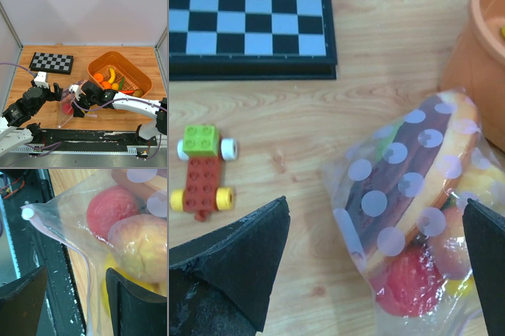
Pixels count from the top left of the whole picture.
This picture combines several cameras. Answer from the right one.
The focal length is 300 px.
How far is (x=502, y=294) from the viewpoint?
9.6 cm

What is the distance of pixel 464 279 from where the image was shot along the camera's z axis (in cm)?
26.4

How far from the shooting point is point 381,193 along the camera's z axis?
29.1cm

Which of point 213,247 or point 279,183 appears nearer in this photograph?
point 213,247

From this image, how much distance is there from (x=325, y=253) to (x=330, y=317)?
0.07 m

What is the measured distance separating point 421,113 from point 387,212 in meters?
0.13

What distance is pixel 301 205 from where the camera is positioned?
1.292ft

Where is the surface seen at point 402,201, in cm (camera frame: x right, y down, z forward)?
(6.2, 3.1, 27.8)

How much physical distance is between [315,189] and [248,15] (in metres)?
0.26

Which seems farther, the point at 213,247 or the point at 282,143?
the point at 282,143

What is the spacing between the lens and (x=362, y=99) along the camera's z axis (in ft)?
1.48

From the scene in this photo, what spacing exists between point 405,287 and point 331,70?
0.32m

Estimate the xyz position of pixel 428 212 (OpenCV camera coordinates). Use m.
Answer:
(0.084, 0.041, 0.268)

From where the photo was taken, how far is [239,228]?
108mm

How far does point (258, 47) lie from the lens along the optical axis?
426mm

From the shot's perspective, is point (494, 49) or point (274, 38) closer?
point (494, 49)

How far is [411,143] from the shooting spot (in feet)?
1.00

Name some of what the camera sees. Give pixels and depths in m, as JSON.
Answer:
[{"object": "wheeled block toy", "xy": [202, 171], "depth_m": 0.373}, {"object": "long maroon slice", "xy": [411, 168], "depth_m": 0.290}, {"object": "peach", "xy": [448, 246], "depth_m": 0.260}]
